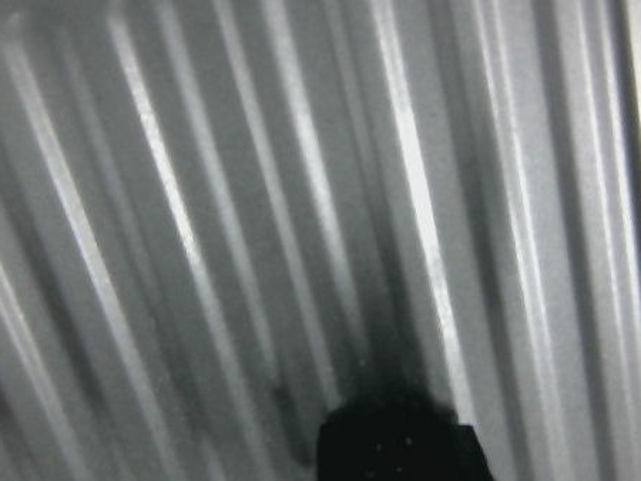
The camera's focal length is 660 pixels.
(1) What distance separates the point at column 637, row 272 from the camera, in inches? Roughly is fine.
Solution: 6 in
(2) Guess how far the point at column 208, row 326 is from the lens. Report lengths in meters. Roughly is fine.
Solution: 0.15 m
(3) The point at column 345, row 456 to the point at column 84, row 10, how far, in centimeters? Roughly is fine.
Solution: 10 cm
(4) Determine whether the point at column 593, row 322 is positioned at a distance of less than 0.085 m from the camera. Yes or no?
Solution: no
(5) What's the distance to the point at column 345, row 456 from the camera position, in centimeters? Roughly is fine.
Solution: 14 cm
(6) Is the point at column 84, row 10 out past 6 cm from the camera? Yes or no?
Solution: yes
